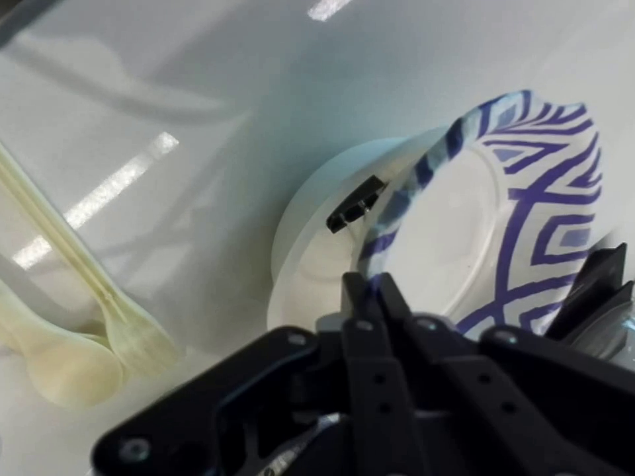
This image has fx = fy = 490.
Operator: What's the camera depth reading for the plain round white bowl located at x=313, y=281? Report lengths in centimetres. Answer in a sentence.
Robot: Looking through the camera, the plain round white bowl located at x=313, y=281 is about 28 cm away.
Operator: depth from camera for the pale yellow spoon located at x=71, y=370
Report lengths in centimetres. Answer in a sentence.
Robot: From the viewpoint of this photo, the pale yellow spoon located at x=71, y=370 is 21 cm away.
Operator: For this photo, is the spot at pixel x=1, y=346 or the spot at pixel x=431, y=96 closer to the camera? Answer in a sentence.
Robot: Comparing how far the spot at pixel x=1, y=346 and the spot at pixel x=431, y=96 are from the camera, the nearer is the spot at pixel x=1, y=346.
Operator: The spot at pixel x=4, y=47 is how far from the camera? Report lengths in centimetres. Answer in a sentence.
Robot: In camera coordinates, the spot at pixel x=4, y=47 has a depth of 15 cm.
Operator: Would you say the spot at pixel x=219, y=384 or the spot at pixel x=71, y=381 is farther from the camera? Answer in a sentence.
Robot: Of the spot at pixel x=219, y=384 and the spot at pixel x=71, y=381, the one with the larger depth is the spot at pixel x=71, y=381.
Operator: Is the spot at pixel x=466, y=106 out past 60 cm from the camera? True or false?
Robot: false
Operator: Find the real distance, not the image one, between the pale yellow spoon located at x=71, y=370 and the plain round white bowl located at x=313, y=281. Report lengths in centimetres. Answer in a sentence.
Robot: Between the pale yellow spoon located at x=71, y=370 and the plain round white bowl located at x=313, y=281, the distance is 13 cm.
